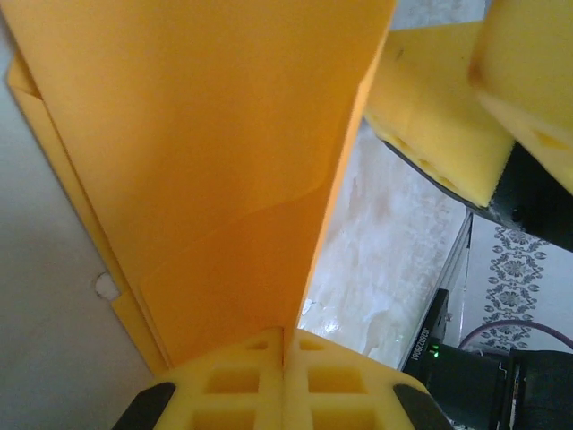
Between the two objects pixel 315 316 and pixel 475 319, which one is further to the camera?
pixel 475 319

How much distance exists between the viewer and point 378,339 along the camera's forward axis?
8.76 inches

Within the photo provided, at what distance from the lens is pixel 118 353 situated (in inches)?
2.84

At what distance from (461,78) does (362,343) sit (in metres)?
0.150

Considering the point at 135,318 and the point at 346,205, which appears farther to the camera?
the point at 346,205

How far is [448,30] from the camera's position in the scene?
9.0 centimetres

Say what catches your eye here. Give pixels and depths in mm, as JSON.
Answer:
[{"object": "paper plane", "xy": [206, 179], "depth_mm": 77}]

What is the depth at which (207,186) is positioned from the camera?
0.254 ft

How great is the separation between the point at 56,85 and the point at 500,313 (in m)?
0.694

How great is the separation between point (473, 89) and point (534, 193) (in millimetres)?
87

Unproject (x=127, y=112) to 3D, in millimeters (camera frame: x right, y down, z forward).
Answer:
(-27, -19, 62)

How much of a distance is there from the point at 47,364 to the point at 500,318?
2.255 ft

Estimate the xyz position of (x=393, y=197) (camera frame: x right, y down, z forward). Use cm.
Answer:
(6.7, -1.2, 21.0)

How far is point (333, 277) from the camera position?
15.5 centimetres

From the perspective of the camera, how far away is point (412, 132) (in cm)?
9.7

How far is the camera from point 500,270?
0.561 meters

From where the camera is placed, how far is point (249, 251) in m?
0.088

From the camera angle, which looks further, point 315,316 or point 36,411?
point 315,316
